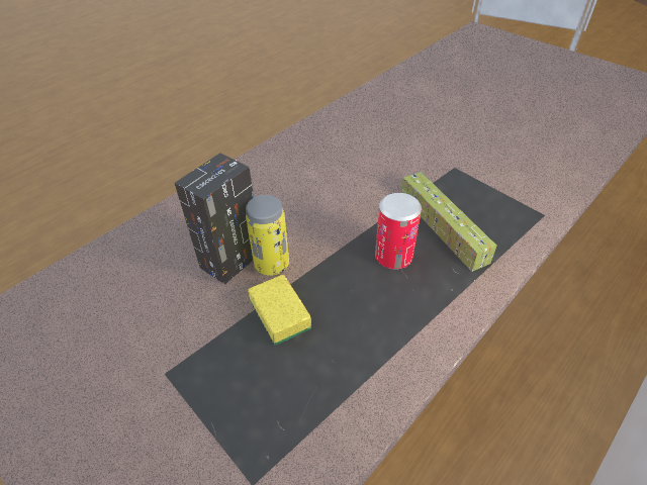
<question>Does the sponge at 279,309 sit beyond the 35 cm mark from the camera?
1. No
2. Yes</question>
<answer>2</answer>
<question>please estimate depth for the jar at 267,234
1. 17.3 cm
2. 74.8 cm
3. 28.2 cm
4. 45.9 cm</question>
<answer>2</answer>
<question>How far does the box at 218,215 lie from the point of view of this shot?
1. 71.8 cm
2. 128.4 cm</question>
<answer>1</answer>
